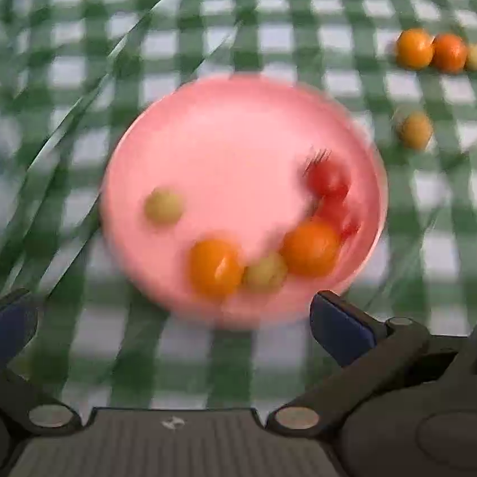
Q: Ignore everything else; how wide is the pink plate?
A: 19.5 cm.
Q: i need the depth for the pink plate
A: 32.3 cm.
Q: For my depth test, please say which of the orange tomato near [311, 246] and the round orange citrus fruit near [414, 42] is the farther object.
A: The round orange citrus fruit.
